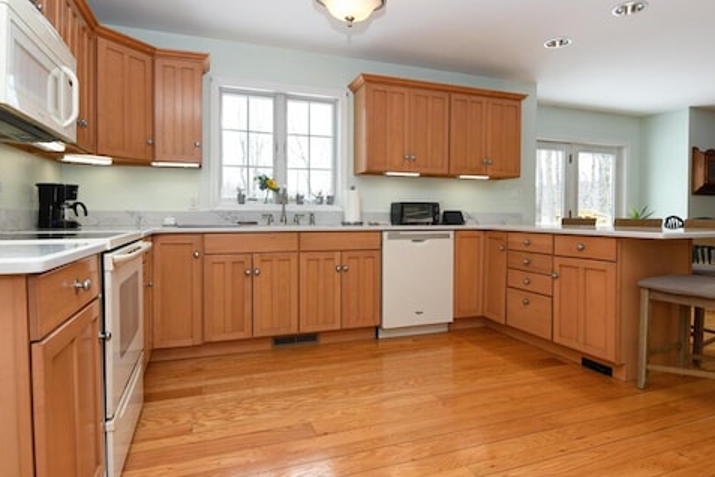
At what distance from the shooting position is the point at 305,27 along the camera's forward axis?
3.36 metres

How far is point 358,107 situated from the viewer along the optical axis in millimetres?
3865

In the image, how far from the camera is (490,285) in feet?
12.1

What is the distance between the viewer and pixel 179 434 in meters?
2.04

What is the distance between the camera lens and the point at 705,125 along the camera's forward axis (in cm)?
568

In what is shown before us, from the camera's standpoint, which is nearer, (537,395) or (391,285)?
(537,395)

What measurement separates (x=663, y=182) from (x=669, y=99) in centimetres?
118

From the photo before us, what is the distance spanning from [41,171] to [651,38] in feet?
15.4

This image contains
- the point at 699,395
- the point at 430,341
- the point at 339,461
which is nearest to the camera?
the point at 339,461

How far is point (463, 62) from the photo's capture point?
4.07 meters

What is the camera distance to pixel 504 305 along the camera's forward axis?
349 cm

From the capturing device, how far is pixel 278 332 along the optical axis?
10.5 ft

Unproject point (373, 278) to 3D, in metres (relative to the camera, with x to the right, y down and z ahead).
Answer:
(0.13, 0.30, 3.42)

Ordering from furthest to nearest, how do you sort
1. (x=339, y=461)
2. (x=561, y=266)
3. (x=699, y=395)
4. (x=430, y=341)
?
(x=430, y=341), (x=561, y=266), (x=699, y=395), (x=339, y=461)

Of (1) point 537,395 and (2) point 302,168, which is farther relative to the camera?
(2) point 302,168

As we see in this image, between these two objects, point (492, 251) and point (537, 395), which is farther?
point (492, 251)

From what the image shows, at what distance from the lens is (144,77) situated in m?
3.11

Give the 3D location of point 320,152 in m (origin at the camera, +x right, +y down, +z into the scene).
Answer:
(-0.33, -0.79, 4.00)

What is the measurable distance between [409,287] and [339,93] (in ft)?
6.04

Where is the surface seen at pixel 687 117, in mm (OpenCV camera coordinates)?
(4352, -1592, 5571)

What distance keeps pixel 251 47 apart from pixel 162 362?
2553 millimetres

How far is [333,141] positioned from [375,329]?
1725mm

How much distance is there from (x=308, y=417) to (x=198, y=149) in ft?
7.00
